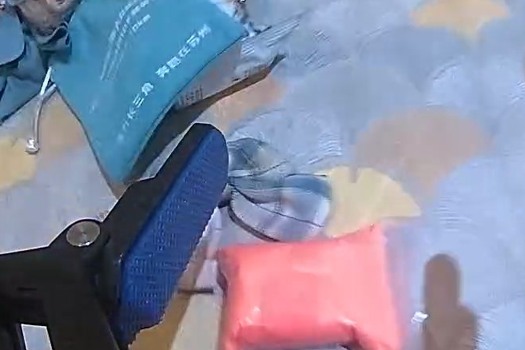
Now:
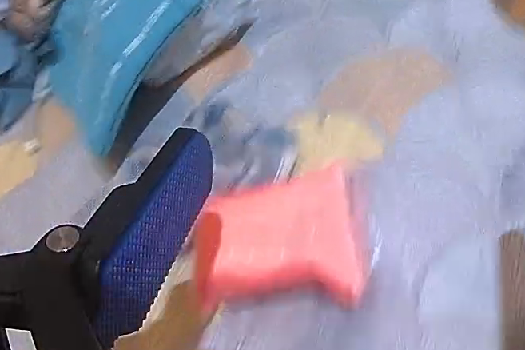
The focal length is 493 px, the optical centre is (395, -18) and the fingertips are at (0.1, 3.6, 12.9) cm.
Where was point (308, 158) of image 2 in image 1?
[342, 210]
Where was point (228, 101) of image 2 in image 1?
[259, 136]
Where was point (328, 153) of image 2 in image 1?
[362, 206]
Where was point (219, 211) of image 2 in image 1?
[249, 252]
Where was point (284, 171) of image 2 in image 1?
[318, 221]
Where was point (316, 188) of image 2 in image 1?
[351, 243]
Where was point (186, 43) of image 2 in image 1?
[220, 70]
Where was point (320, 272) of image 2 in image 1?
[354, 329]
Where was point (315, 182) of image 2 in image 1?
[350, 237]
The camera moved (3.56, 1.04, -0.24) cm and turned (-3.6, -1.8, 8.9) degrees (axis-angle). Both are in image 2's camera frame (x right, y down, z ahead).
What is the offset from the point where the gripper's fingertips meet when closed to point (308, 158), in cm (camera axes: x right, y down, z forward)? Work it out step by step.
In image 1: (342, 210)
Lens distortion: significant, but it mostly cancels in the depth
Without the rotation = (342, 210) rotated by (3.6, 1.8, -8.9) degrees = (391, 177)
Parallax in x = 391 - 308 = 83 px
Pixels from centre = 391 - 395 = -4 px
Depth = (focal length · move right - pixels from centre · move ahead) / parallax = (493 · 3.56 - (-4) · (-0.24)) / 83 = (1755.08 - 0.96) / 83 = 1754.12 / 83 = 21.1 cm
Right of the camera ≈ -4.0 cm
Down from the camera ≈ 8.0 cm
From the fingertips = (right, down, depth) - fingertips = (-4.0, 8.0, 21.1) - (0.1, 3.6, 12.9) = (-4.1, 4.4, 8.2) cm
Between the fingers? no
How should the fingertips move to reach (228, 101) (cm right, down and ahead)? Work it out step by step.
In image 1: (259, 136)
Lens distortion: significant, but it mostly cancels in the depth
Without the rotation = (259, 136) rotated by (3.6, 1.8, -8.9) degrees = (300, 119)
Parallax in x = 300 - 228 = 72 px
Pixels from centre = 300 - 395 = -95 px
Depth = (focal length · move right - pixels from centre · move ahead) / parallax = (493 · 3.56 - (-95) · (-0.24)) / 72 = (1755.08 - 22.8) / 72 = 1732.28 / 72 = 24.1 cm
Right of the camera ≈ -8.8 cm
Down from the camera ≈ 6.2 cm
From the fingertips = (right, down, depth) - fingertips = (-8.8, 6.2, 24.1) - (0.1, 3.6, 12.9) = (-8.9, 2.6, 11.2) cm
Between the fingers? no
